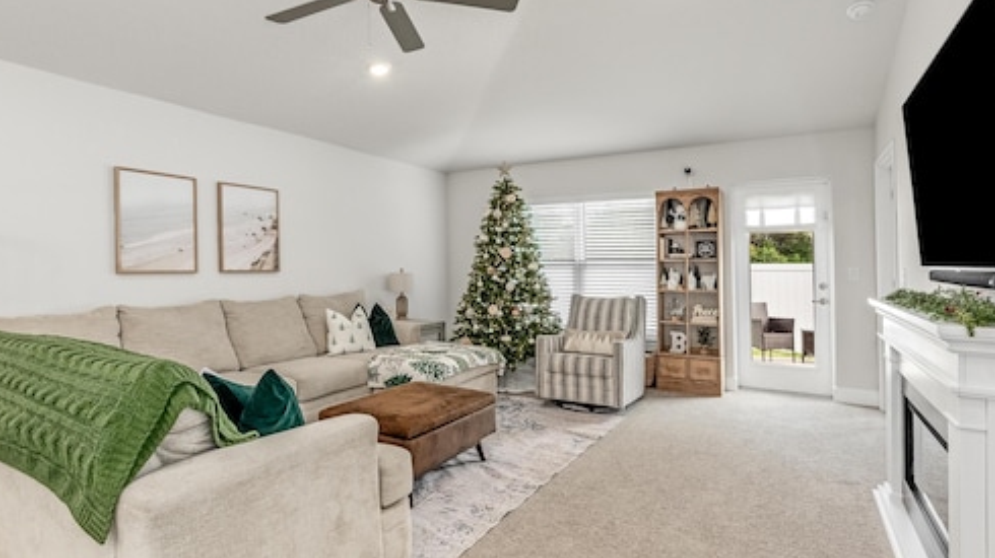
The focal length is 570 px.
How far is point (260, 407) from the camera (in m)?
2.062
